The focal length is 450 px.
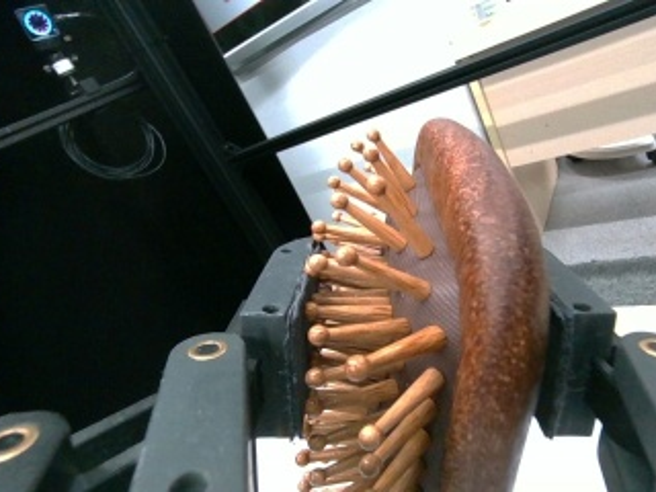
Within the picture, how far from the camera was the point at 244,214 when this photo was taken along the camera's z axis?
4.786 feet

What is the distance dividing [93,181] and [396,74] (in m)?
0.891

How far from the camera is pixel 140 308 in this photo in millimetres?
1337

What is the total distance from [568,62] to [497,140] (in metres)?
0.273

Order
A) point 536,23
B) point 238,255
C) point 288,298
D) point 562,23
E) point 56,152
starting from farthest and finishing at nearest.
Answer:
point 238,255
point 56,152
point 536,23
point 562,23
point 288,298

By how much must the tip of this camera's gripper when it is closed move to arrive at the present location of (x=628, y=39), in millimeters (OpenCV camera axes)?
(681, -488, 859)

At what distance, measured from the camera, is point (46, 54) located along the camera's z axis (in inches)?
47.10

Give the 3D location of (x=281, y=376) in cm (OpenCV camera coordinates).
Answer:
(-0.8, 2.3, 8.0)

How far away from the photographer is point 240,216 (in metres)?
1.480

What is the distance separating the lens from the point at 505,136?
1.250 meters

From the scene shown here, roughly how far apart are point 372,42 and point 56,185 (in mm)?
923

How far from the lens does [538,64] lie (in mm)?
1096

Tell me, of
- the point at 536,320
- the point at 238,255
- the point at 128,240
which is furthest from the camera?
the point at 238,255

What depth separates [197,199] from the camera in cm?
145.6

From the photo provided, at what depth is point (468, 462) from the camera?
0.212ft

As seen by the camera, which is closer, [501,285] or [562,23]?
[501,285]

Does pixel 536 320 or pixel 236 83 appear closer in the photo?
pixel 536 320

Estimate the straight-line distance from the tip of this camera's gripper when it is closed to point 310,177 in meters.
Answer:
1.569

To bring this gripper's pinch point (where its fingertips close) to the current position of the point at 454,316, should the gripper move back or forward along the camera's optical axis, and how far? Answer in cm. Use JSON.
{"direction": "back", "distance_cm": 3.5}

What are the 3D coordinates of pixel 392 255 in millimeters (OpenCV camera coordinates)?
(15, 2, 100)

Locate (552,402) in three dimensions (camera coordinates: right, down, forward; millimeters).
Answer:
(41, 29, 78)

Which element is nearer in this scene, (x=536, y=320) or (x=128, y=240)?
(x=536, y=320)

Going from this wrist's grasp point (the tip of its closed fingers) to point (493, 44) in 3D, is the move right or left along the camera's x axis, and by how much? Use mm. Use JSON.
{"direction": "right", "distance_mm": 392}

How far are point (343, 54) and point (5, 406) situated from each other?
1241 mm

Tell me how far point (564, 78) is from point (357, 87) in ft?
1.883

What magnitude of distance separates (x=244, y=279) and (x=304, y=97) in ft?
2.092

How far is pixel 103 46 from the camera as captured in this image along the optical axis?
127.7 cm
